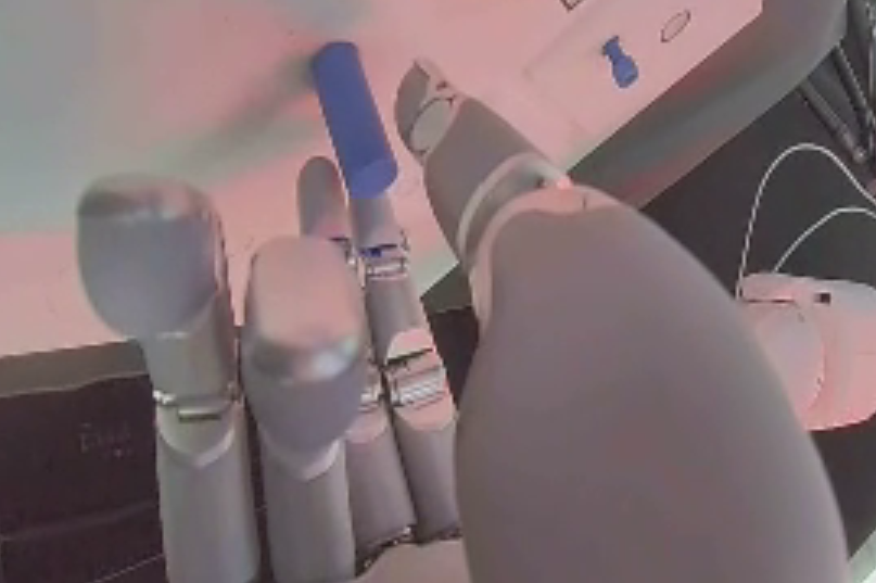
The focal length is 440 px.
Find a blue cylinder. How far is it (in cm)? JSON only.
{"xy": [366, 154], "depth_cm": 11.9}
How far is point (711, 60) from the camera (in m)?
0.326
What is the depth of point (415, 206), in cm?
27.4
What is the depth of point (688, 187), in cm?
71.2
